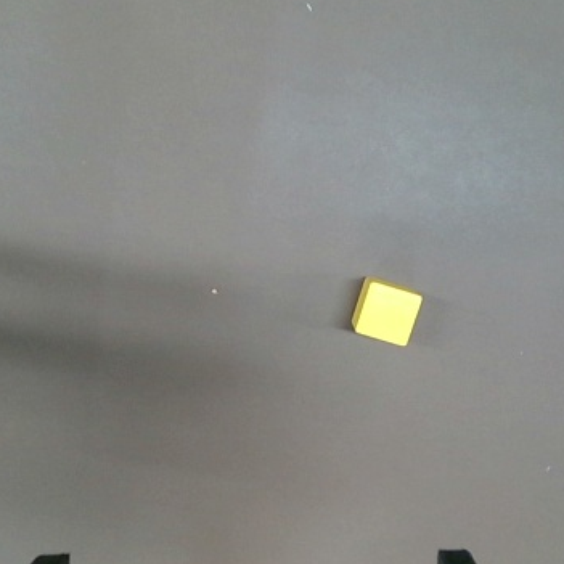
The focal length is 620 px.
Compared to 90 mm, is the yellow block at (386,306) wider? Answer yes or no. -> no
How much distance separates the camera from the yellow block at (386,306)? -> Estimated at 56.5 cm.
